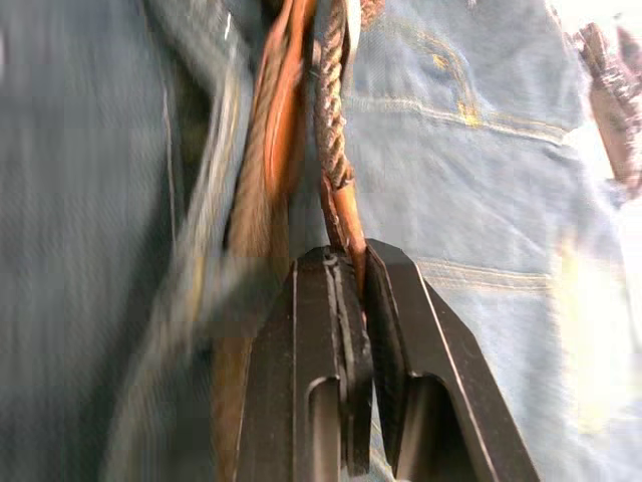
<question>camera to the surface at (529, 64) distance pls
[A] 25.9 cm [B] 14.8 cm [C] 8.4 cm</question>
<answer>A</answer>
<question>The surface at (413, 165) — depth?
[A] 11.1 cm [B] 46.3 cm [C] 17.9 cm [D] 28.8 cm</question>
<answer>C</answer>
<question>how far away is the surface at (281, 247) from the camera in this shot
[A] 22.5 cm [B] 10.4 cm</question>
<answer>B</answer>
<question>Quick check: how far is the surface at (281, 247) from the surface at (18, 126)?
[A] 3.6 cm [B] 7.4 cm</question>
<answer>B</answer>
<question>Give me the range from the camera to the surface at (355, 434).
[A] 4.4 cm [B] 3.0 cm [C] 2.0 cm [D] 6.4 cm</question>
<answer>D</answer>
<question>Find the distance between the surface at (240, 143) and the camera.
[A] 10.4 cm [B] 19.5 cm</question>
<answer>A</answer>
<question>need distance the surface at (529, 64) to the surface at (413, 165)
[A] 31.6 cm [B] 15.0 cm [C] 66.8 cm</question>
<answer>B</answer>
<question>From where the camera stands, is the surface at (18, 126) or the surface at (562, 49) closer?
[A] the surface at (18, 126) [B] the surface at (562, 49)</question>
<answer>A</answer>
